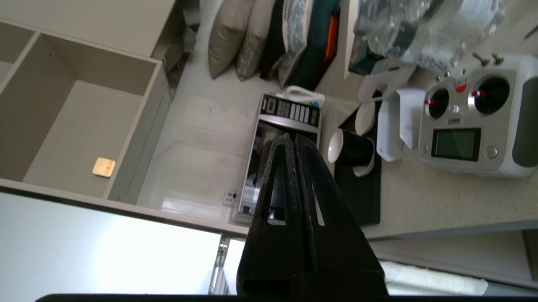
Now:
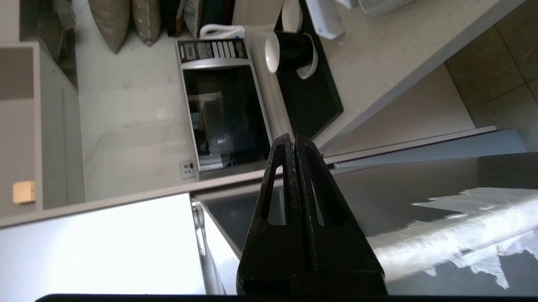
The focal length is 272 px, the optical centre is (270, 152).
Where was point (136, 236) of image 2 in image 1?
[167, 253]
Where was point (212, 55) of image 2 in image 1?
[287, 115]
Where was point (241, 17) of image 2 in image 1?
[326, 88]
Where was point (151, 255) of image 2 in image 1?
[172, 275]
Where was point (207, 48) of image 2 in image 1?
[286, 107]
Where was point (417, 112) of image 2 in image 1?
[466, 236]
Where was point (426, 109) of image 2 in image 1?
[477, 237]
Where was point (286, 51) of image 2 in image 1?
[348, 150]
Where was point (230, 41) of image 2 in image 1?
[308, 107]
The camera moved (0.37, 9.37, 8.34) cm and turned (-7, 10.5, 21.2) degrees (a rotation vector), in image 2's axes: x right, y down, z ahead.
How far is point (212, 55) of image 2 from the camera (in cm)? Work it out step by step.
Match in image 1: (287, 115)
Lens distortion: small
Corrected for the turn = (287, 115) rotated by (7, -10.5, -21.2) degrees = (216, 86)
Disparity in y = 86 - 55 = 31 px
Pixels from centre = 86 - 152 = -66 px
Depth = (focal length · move down - pixels from centre · move ahead) / disparity = (272 · 9.37 - (-66) · 8.34) / 31 = (2548.64 - (-550.44)) / 31 = 3099.08 / 31 = 100.0 cm
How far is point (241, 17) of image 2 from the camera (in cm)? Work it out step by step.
Match in image 1: (326, 88)
Lens distortion: small
Corrected for the turn = (326, 88) rotated by (7, -10.5, -21.2) degrees = (244, 46)
Disparity in y = 46 - 17 = 29 px
Pixels from centre = 46 - 152 = -106 px
Depth = (focal length · move down - pixels from centre · move ahead) / disparity = (272 · 9.37 - (-106) · 8.34) / 29 = (2548.64 - (-884.04)) / 29 = 3432.68 / 29 = 118.4 cm
